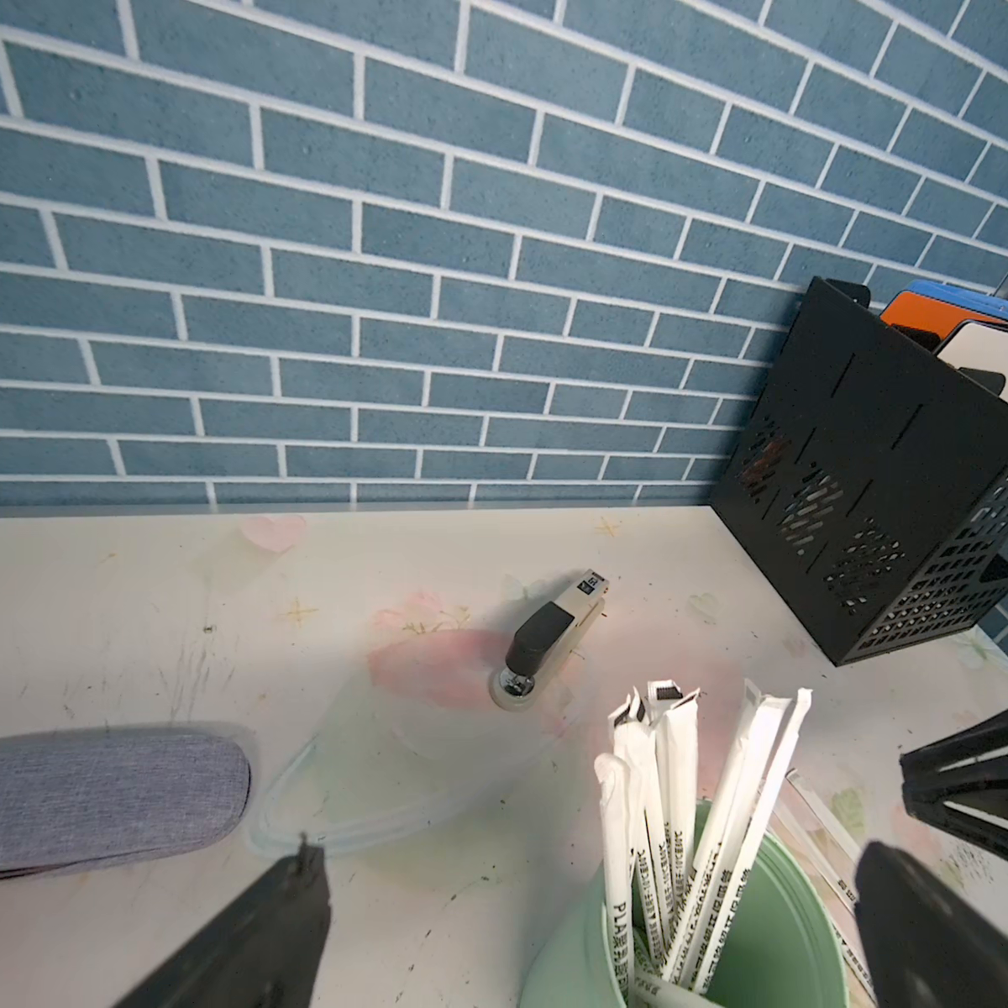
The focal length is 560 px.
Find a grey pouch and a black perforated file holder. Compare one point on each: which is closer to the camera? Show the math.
Grey pouch: at (61, 803), depth: about 29.7 cm
Black perforated file holder: at (884, 477), depth: about 50.8 cm
Compare the depths: 29.7 < 50.8
Closer: grey pouch
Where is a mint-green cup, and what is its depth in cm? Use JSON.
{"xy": [778, 960], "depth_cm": 24.0}
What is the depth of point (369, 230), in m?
0.421
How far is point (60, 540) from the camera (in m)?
0.433
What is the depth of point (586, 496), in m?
0.676
